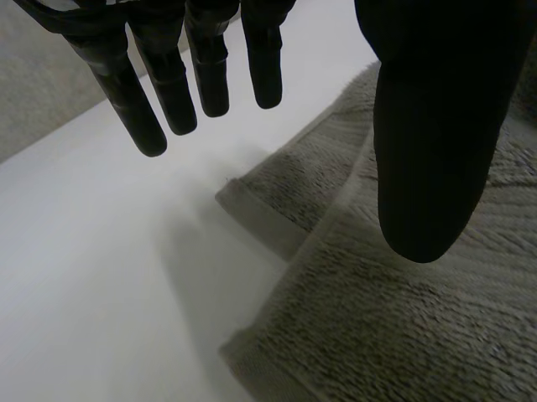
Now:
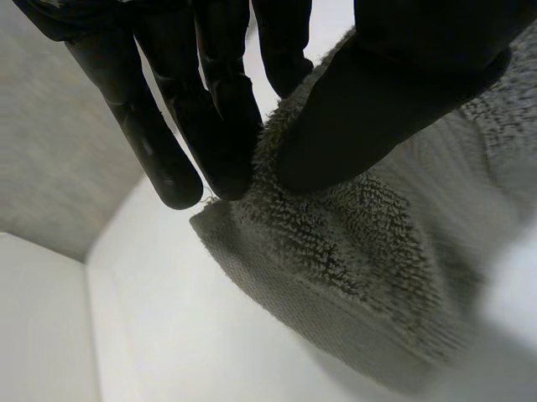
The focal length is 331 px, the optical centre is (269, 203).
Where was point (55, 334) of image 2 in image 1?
out of view
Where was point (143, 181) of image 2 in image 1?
[48, 137]
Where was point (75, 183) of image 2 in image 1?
out of view
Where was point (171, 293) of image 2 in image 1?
out of view
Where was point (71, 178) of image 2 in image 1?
out of view
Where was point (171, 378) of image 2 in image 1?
out of view
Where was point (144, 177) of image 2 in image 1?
[51, 134]
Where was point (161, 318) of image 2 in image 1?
out of view
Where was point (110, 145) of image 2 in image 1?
[16, 79]
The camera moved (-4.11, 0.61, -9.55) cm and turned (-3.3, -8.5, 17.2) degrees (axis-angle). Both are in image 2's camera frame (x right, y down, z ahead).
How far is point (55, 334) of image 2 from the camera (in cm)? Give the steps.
Match in image 1: out of view, so can't triangulate
Estimated depth ≈ 43.6 cm
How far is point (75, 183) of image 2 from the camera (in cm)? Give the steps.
Match in image 1: out of view, so can't triangulate
Estimated depth ≈ 61.8 cm
